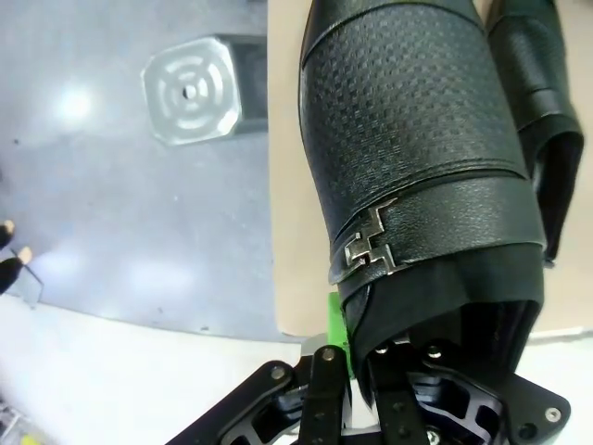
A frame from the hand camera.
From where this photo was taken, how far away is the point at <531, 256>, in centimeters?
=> About 9 cm.
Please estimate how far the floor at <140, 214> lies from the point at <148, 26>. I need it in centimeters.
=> About 80 cm.
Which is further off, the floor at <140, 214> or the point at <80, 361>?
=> The point at <80, 361>.
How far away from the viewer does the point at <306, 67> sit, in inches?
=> About 5 in.
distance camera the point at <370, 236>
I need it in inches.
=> About 4 in.
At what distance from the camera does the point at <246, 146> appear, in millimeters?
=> About 1199 mm.
